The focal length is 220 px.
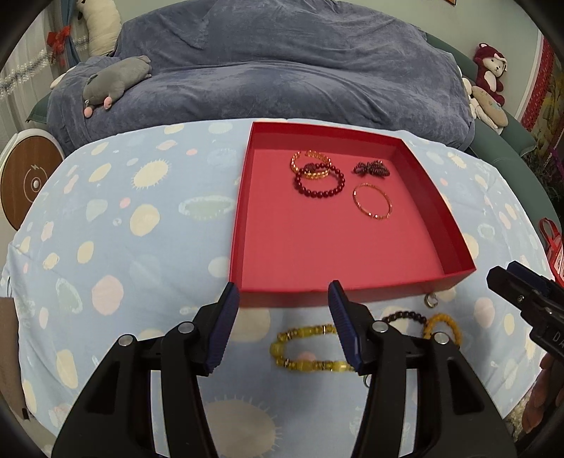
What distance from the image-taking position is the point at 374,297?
173 mm

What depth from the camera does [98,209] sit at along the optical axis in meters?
0.235

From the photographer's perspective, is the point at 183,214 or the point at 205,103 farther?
the point at 205,103

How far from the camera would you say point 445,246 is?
209 millimetres

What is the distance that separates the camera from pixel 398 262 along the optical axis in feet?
0.708

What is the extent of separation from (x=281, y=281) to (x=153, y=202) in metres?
0.193

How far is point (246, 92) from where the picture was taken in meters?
0.676

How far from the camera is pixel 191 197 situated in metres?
0.255

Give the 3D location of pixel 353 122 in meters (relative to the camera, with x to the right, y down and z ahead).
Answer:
(0.288, -0.431, 0.765)

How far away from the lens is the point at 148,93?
0.644 m

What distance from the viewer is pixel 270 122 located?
28.2 cm

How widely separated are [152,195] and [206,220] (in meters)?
0.097

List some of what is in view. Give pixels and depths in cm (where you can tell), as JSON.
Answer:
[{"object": "grey plush toy", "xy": [112, 82]}, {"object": "round wooden disc", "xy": [25, 183]}, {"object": "red tray", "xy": [454, 232], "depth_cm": 19.2}, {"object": "dark red bead bracelet", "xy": [319, 183]}, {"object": "blue-covered sofa", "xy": [282, 88], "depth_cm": 68.6}, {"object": "thin gold bangle", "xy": [372, 205]}]

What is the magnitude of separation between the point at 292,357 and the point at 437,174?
0.396 metres

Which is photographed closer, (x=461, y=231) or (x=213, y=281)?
(x=213, y=281)

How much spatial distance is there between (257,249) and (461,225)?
31.4 cm

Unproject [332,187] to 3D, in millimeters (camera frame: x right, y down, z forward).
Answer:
(67, -55, 278)

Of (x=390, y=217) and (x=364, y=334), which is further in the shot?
(x=390, y=217)
